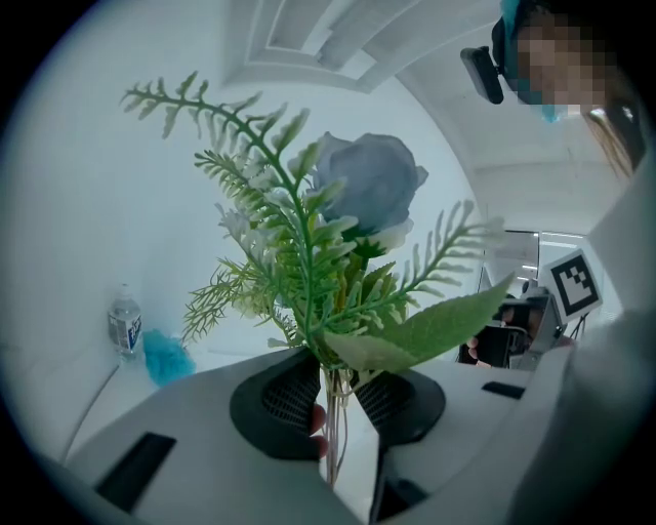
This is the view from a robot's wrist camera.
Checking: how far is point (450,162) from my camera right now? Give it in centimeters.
Approx. 102.2 cm
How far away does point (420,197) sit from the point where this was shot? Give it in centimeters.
Approx. 78.1 cm
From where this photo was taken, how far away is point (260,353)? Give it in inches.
Approx. 17.4 in
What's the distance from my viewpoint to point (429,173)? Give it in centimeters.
Approx. 82.6 cm
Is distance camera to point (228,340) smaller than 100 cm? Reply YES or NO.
YES
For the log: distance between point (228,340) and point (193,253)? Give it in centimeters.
Approx. 27.2 cm
